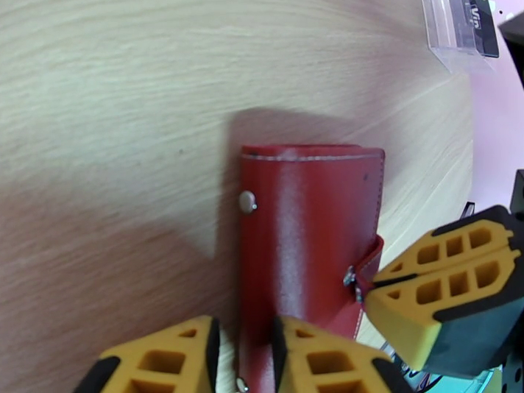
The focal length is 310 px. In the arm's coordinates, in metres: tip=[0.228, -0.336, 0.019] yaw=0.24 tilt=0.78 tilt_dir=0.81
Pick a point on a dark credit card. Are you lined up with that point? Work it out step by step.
Dark credit card: pixel (474, 16)
Spot straight below the gripper: (247, 327)
Offset right in the image ≈ 0.269 m
Offset up in the image ≈ 0.201 m
Image right, in the arm's axes = (cos(yaw), sin(yaw)) = (cos(0.24), sin(0.24)) = (0.971, 0.238)
Image up, in the arm's axes = (-sin(yaw), cos(yaw)) = (-0.238, 0.971)
Move = offset right · image right + offset up · image up = 0.269 · (0.971, 0.238) + 0.201 · (-0.238, 0.971) = (0.213, 0.259) m
Target = tip + move = (0.228, -0.336) + (0.213, 0.259) = (0.441, -0.077) m
Length of the move = √(0.213² + 0.259²) = 0.335 m
Lined up (within 0.02 m)? 0.335 ≥ 0.02, so no
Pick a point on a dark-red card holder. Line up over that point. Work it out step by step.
Dark-red card holder: pixel (305, 241)
Spot straight below the gripper: (247, 327)
Offset right in the image ≈ 0.015 m
Offset up in the image ≈ 0.028 m
Image right, in the arm's axes = (cos(yaw), sin(yaw)) = (cos(0.24), sin(0.24)) = (0.971, 0.238)
Image up, in the arm's axes = (-sin(yaw), cos(yaw)) = (-0.238, 0.971)
Move = offset right · image right + offset up · image up = 0.015 · (0.971, 0.238) + 0.028 · (-0.238, 0.971) = (0.008, 0.031) m
Target = tip + move = (0.228, -0.336) + (0.008, 0.031) = (0.236, -0.305) m
Length of the move = √(0.008² + 0.031²) = 0.032 m
Already lined up (within 0.02 m)? 0.032 ≥ 0.02, so no
